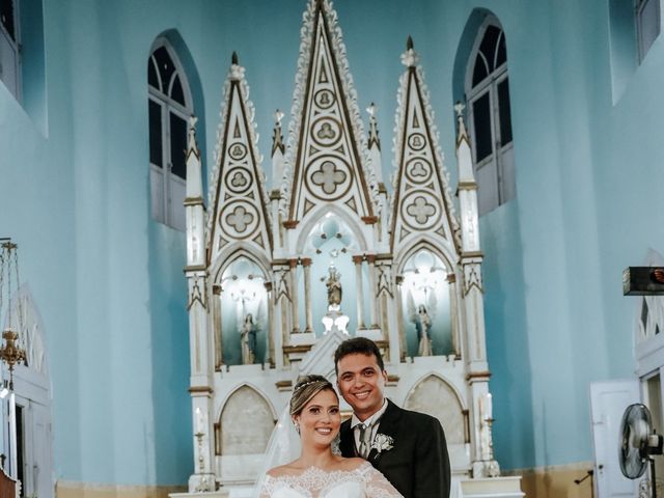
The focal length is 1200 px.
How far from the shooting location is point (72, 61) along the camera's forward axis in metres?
13.2

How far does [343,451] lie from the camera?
17.1 ft

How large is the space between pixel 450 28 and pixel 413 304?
13.6ft

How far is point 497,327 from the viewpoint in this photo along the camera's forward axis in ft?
47.1

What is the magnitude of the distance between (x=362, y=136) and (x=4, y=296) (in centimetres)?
484

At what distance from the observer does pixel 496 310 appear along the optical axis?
1442 cm

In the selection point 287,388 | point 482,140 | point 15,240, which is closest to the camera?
point 15,240

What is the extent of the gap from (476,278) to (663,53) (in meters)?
3.55

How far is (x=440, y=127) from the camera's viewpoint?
609 inches

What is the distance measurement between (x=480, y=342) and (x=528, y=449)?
4.98 feet

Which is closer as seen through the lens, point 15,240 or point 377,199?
point 15,240

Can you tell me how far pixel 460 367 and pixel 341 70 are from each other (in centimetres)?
371

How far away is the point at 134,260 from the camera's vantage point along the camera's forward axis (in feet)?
45.8

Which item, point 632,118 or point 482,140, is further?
point 482,140

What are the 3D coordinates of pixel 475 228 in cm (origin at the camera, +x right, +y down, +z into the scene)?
(161, -23, 1341)

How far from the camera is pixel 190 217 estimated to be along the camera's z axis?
13617 millimetres

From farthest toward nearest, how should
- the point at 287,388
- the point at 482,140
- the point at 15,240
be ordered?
the point at 482,140 → the point at 287,388 → the point at 15,240

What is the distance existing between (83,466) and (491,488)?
13.9 ft

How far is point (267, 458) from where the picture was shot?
230 inches

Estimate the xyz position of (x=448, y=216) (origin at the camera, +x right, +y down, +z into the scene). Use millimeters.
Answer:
(1324, -371, 13578)

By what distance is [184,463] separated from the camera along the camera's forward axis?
46.8ft

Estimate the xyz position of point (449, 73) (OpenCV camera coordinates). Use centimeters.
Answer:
(153, -229, 1559)
